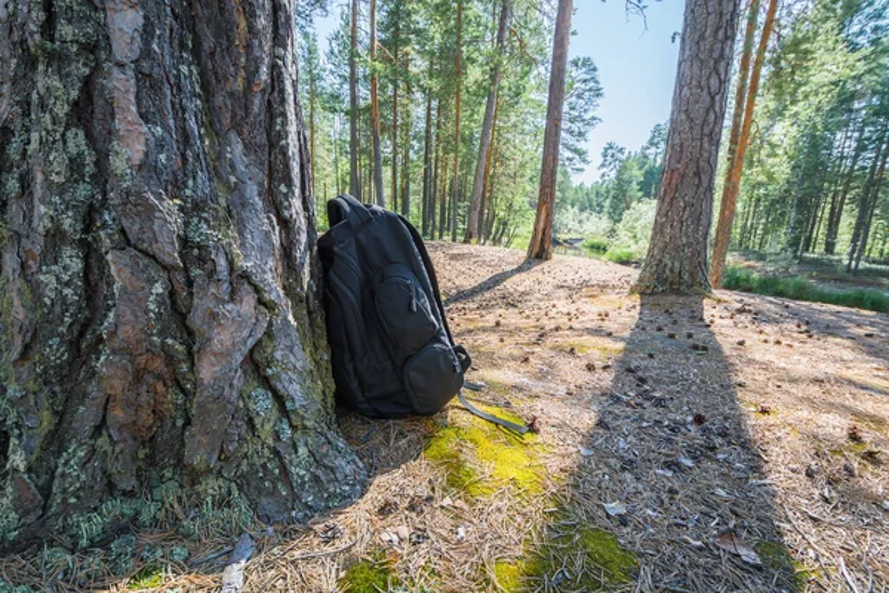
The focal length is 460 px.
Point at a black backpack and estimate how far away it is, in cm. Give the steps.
Location: (387, 317)
Edge pixels: (343, 196), (423, 412)
Apparent span = sqrt((423 - 343)^2 + (412 - 196)^2) = 230 px
Real span ≈ 47.1 cm
Depth = focal length * real span / apparent span = 460 * 47.1 / 230 = 94.2 cm
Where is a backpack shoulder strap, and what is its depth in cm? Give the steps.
Location: (431, 279)
Edge pixels: (400, 215), (467, 368)
Apparent span = sqrt((467 - 400)^2 + (368 - 215)^2) = 167 px
Real span ≈ 37.4 cm
Depth = focal length * real span / apparent span = 460 * 37.4 / 167 = 103.0 cm
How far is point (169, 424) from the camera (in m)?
0.700
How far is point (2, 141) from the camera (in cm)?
64.5
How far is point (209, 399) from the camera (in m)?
0.709
